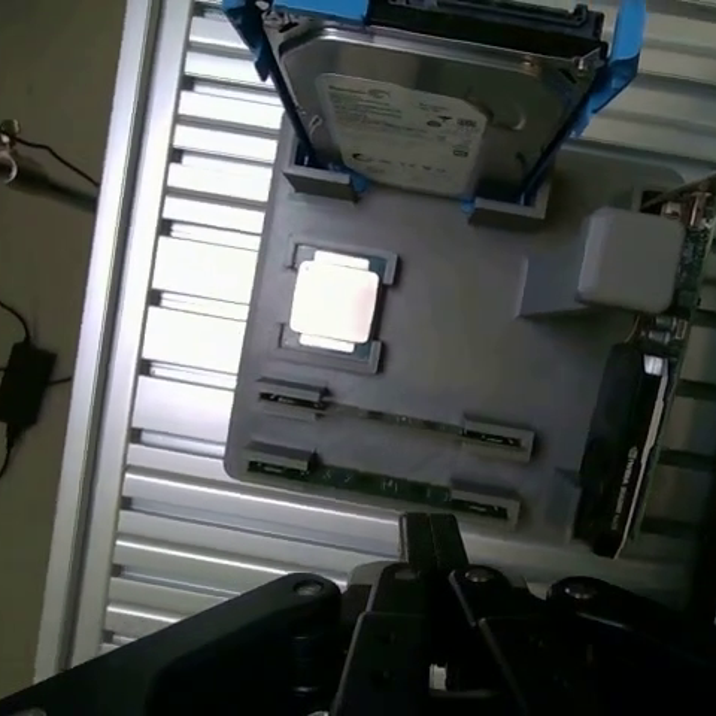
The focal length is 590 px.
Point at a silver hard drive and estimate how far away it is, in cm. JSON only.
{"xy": [436, 111], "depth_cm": 20.4}
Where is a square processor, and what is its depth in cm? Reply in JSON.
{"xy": [333, 296], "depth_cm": 30.2}
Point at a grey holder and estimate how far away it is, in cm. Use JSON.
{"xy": [430, 358], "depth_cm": 31.5}
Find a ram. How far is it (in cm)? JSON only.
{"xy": [361, 481], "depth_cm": 31.4}
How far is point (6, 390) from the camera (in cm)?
120.6
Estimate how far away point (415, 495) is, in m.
0.317
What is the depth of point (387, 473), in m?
0.319
